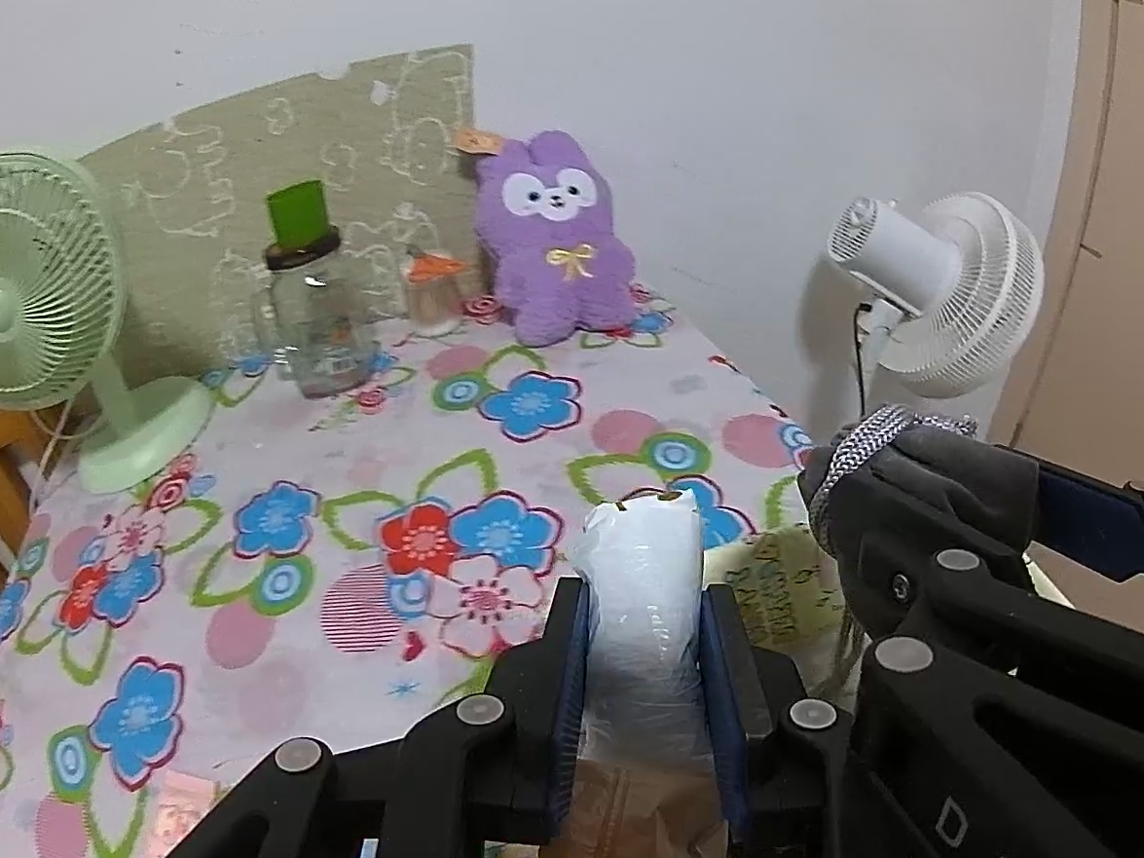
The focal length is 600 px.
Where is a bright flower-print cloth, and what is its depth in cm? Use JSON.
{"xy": [331, 569], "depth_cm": 33.8}
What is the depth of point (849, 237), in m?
0.666
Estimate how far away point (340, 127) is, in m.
0.480
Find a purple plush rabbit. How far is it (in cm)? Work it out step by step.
Location: (542, 208)
Opposite edges: (493, 255), (612, 219)
Span in the image = √((612 - 493)² + (255 - 219)²) = 124 px
Actual span ≈ 11.8 cm
Distance = focal length · actual span / span in the image = 600 · 11.8 / 124 = 57.1 cm
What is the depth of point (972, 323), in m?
0.621
